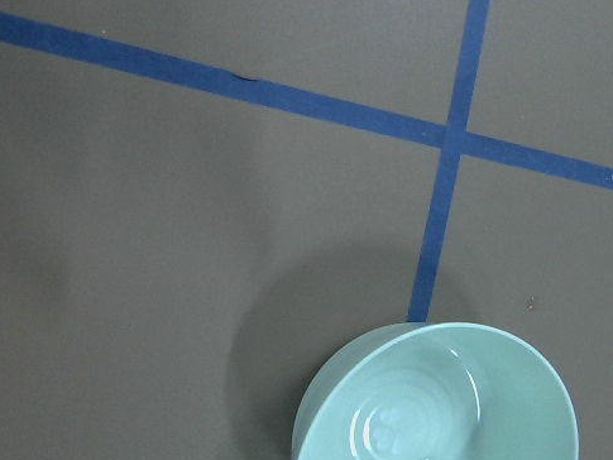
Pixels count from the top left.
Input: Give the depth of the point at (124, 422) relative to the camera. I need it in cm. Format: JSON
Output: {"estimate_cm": 23.3}
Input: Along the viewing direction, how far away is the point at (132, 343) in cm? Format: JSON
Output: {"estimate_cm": 23.0}
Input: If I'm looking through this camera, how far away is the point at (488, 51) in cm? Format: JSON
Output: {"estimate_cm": 25.6}
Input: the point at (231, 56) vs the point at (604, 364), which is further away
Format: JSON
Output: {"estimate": "point at (604, 364)"}
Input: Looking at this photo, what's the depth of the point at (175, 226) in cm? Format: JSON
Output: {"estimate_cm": 23.0}
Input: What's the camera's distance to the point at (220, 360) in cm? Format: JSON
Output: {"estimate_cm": 24.0}
